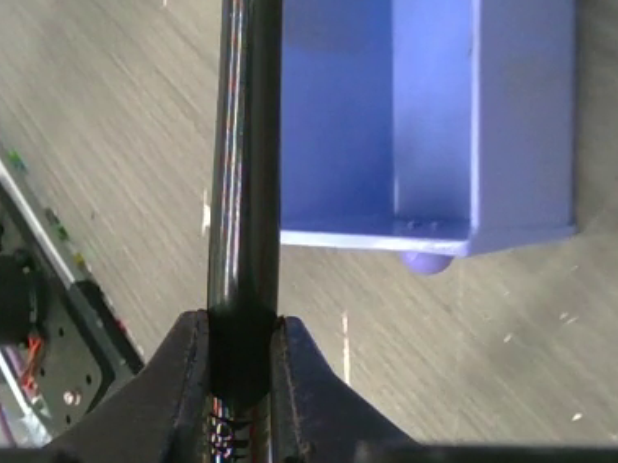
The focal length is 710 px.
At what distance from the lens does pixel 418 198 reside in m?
0.273

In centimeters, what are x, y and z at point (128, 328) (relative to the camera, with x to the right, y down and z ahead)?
(-10.8, 5.8, 41.2)

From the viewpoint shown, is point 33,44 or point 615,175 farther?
point 33,44

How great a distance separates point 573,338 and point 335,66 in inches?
4.89

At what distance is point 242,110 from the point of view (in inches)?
5.27

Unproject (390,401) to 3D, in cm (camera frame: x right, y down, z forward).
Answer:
(3.3, 7.1, 29.5)

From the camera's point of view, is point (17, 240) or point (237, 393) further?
point (17, 240)

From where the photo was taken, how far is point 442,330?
0.278 metres

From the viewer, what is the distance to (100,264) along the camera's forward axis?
428 mm

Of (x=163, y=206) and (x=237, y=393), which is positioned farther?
(x=163, y=206)

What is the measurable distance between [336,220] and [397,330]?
7.3cm

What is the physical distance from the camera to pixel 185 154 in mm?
372

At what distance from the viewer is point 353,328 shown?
1.002ft

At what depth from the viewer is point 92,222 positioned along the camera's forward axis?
0.433m

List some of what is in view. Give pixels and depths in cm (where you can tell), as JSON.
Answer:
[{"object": "drawer", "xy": [460, 56]}, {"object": "handle", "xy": [248, 119], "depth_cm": 13.4}]

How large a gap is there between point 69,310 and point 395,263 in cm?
23.7

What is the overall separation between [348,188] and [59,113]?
0.896 ft

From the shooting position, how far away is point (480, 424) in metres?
0.270
